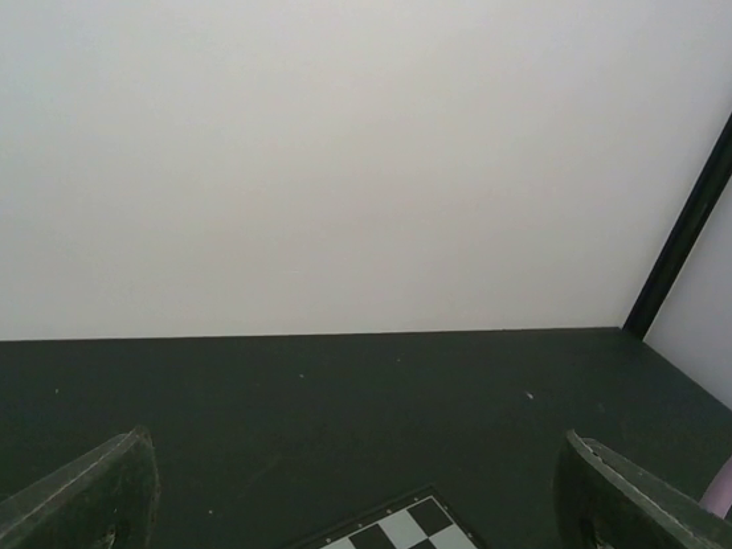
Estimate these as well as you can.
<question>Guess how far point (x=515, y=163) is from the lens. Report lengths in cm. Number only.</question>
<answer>71.1</answer>
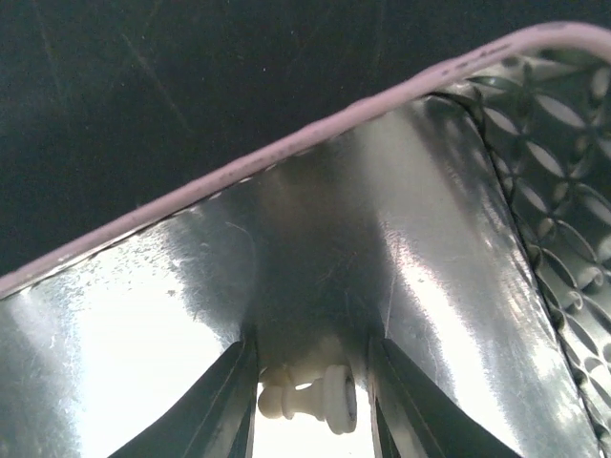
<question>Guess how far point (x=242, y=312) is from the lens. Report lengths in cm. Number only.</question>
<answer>9.6</answer>
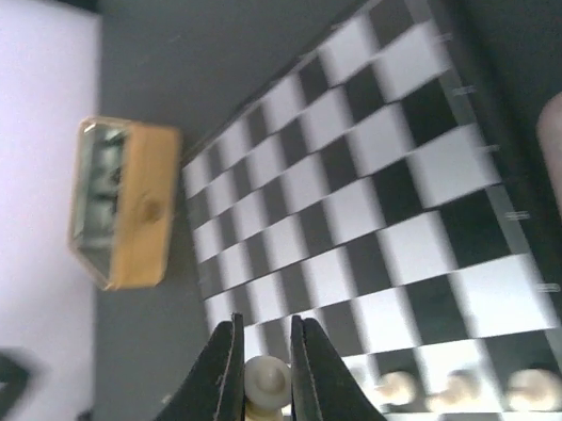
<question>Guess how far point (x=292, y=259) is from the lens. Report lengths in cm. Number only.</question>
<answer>28.8</answer>
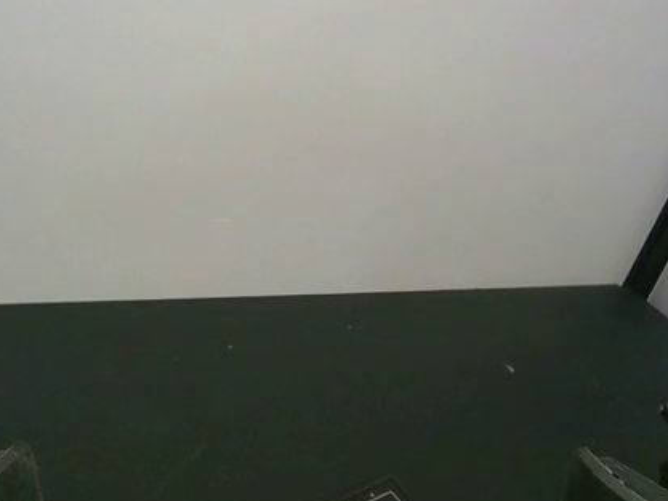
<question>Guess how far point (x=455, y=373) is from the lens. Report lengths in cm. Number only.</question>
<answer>65.0</answer>
